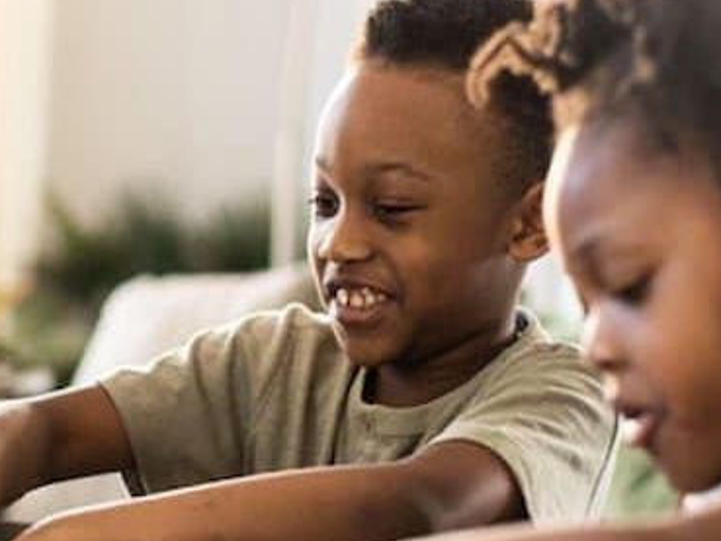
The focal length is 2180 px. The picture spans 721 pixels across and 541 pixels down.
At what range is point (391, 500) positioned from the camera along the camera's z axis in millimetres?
1052

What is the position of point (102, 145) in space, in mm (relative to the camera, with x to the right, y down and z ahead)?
(-593, -288, 4995)

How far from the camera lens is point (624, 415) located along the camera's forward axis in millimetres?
812

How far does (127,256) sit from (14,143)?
35cm

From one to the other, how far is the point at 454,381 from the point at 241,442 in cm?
14

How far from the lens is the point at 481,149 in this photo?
1198 millimetres

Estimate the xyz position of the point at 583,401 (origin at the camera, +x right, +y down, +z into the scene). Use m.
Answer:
(0.12, 0.07, 1.19)

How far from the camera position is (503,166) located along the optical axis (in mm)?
1204

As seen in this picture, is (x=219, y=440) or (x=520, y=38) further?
(x=219, y=440)

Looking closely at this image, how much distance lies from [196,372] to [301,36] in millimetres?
2969

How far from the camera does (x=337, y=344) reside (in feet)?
4.32

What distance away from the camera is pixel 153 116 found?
5011mm

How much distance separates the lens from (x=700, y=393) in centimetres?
78

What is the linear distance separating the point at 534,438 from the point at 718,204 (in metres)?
0.37

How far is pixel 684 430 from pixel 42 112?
13.5 feet

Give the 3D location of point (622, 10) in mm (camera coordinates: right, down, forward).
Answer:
(97, -96, 823)

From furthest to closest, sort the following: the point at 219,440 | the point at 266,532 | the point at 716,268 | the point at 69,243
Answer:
1. the point at 69,243
2. the point at 219,440
3. the point at 266,532
4. the point at 716,268

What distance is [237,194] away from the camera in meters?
4.97

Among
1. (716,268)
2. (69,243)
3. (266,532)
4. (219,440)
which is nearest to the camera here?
(716,268)

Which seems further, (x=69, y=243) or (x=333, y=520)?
(x=69, y=243)

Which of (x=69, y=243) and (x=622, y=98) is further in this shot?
(x=69, y=243)

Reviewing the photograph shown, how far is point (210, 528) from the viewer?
1.02 m

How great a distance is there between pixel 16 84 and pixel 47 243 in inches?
15.4
